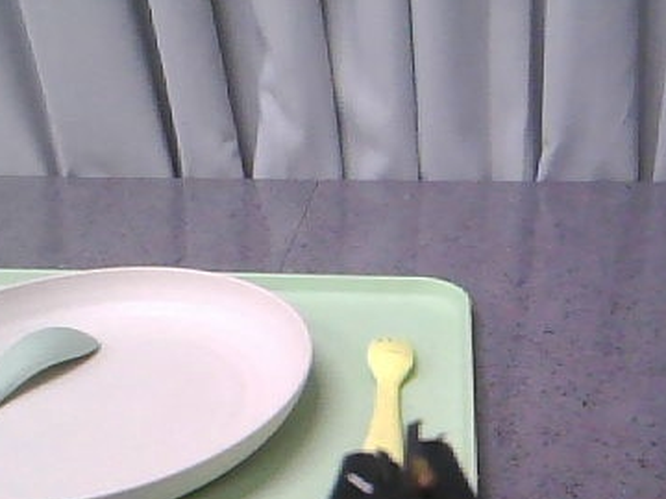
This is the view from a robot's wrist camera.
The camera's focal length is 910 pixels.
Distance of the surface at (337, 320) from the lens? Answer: Somewhere near 555 millimetres.
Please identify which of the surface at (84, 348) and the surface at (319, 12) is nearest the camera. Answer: Closer: the surface at (84, 348)
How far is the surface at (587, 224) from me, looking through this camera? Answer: The camera is 694 millimetres from the surface at (587, 224).
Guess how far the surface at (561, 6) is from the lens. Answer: 748 millimetres, roughly.
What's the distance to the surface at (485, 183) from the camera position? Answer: I'd estimate 793 millimetres.
